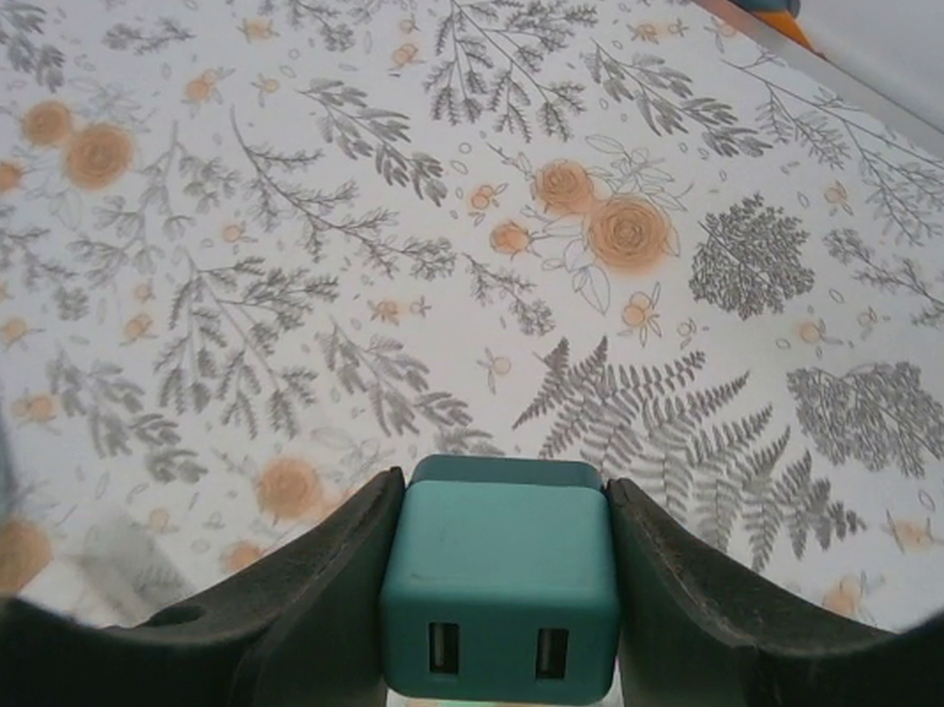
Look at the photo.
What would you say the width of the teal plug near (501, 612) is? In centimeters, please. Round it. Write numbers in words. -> four centimetres
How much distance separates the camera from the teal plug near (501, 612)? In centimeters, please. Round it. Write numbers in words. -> eleven centimetres
